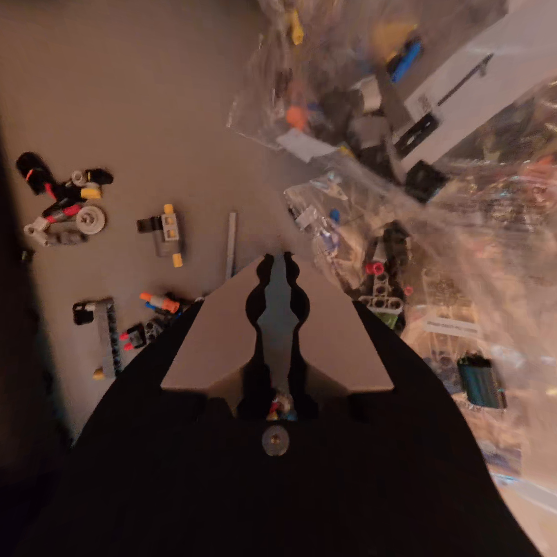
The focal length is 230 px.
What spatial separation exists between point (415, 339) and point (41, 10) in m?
0.315

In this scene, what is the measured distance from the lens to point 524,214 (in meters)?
0.112

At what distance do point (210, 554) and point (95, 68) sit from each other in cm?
24.5

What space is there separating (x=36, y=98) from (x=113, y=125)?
5.7cm

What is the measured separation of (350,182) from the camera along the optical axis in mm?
142

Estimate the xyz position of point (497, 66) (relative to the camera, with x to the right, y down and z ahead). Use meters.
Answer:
(0.082, -0.079, 0.087)

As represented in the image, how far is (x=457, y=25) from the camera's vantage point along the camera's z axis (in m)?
0.096

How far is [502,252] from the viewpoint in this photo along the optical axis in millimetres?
116

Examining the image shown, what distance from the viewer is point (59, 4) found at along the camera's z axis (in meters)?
0.154

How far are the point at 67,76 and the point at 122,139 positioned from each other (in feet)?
0.182

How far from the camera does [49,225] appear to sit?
163mm

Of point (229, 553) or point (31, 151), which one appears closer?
point (229, 553)

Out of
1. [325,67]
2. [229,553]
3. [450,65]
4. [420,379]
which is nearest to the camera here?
[229,553]

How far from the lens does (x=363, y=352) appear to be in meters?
0.074

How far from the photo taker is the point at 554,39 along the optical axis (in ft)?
0.251

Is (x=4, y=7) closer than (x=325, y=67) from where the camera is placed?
No

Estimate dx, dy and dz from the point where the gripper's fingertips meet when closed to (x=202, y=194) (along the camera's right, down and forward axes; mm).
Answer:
(-52, -42, 5)

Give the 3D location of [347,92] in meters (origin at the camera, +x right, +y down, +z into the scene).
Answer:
(0.038, -0.103, 0.129)

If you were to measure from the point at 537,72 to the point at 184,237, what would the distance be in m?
0.178

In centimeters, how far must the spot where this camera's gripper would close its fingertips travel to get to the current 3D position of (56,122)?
17.8

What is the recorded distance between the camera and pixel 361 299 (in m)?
0.137

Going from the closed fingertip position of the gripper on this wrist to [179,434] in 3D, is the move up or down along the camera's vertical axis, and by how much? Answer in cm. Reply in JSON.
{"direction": "down", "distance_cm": 4.8}

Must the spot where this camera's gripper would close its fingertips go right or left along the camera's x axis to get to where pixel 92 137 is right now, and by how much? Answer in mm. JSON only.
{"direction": "left", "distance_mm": 127}

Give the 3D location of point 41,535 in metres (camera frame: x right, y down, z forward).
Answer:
(-0.041, 0.044, 0.040)

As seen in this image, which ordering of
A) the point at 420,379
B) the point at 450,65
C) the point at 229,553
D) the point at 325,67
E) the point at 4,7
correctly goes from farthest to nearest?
the point at 4,7, the point at 325,67, the point at 450,65, the point at 420,379, the point at 229,553

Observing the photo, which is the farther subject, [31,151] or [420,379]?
[31,151]

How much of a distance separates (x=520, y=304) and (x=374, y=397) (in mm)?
109
